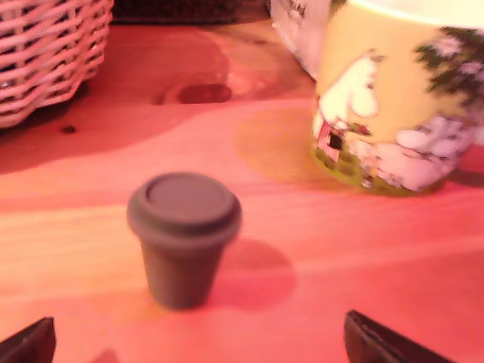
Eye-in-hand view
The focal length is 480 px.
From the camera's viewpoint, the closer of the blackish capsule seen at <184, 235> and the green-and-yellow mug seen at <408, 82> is the blackish capsule.
